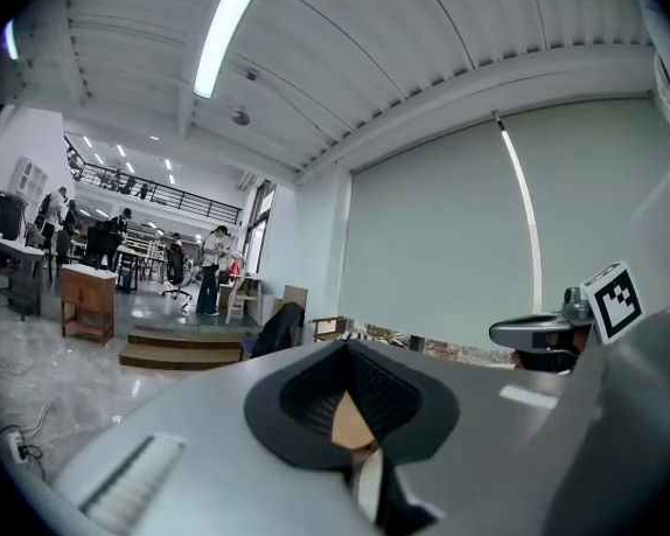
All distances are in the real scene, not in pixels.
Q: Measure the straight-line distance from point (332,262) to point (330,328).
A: 74cm.
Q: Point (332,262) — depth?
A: 196cm.
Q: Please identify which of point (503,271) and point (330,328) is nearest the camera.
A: Point (503,271).
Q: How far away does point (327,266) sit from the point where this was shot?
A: 192cm.
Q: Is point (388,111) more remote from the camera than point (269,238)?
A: Nope.
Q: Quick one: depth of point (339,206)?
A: 203cm.
